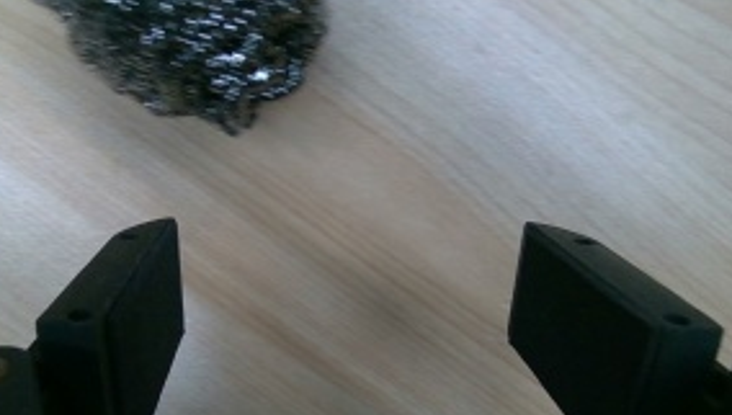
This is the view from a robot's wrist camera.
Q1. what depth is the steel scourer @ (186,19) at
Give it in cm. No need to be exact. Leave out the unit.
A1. 8

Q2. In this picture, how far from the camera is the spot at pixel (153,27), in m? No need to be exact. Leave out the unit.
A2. 0.08

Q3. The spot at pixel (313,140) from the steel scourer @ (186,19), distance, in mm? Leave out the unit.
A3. 50

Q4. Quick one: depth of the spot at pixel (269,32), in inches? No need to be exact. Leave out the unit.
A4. 4

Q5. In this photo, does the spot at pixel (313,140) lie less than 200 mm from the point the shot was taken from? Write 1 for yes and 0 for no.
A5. 1

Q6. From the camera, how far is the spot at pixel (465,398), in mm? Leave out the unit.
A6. 133

